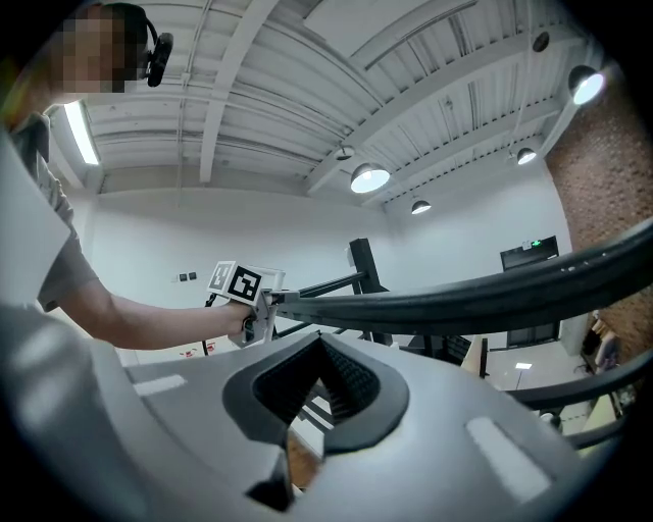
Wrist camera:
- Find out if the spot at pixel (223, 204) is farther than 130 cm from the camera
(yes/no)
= Yes
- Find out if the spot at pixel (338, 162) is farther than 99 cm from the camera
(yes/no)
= Yes
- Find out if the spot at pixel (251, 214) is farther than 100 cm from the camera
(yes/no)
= Yes
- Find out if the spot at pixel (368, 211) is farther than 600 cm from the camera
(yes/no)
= No
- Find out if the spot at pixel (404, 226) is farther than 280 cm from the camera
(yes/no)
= Yes
